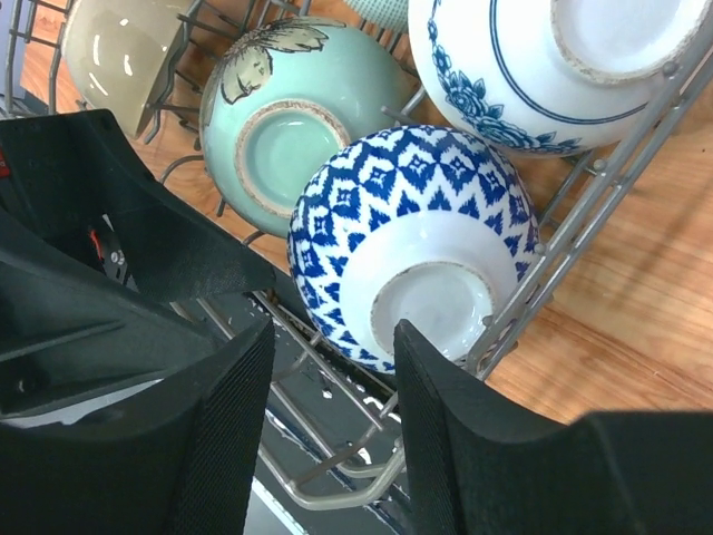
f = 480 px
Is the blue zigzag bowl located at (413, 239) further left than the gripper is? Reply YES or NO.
NO

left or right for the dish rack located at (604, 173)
Right.

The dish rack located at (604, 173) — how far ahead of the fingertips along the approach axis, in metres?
Around 0.026 metres forward.

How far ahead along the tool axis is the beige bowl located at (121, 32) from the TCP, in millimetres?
220 millimetres or so.

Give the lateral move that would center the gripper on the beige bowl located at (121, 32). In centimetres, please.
13.9 centimetres left, approximately.

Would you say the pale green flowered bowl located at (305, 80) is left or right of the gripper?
Confirmed: left.

